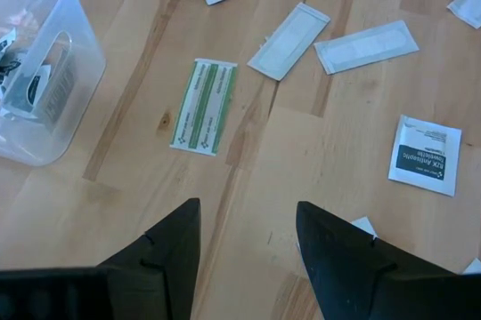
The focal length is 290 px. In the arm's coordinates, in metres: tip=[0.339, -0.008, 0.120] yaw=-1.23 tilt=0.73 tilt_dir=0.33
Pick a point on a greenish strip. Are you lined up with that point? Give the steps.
Greenish strip: at (204, 117)
Going straight down, the gripper lands at: (240, 245)
Error right in the image ≈ -0.028 m
Error up in the image ≈ 0.106 m
Image right, in the arm's axes = (cos(yaw), sin(yaw)) = (cos(-1.23), sin(-1.23)) = (0.334, -0.942)
Image up, in the arm's axes = (-sin(yaw), cos(yaw)) = (0.942, 0.334)
Move = error right × image right + error up × image up = -0.028 × (0.334, -0.942) + 0.106 × (0.942, 0.334) = (0.090, 0.062) m
Goal = tip + move = (0.339, -0.008) + (0.090, 0.062) = (0.429, 0.054) m
Length of the move = √(0.090² + 0.062²) = 0.109 m
Lined up (within 0.02 m)? 0.109 ≥ 0.02, so no
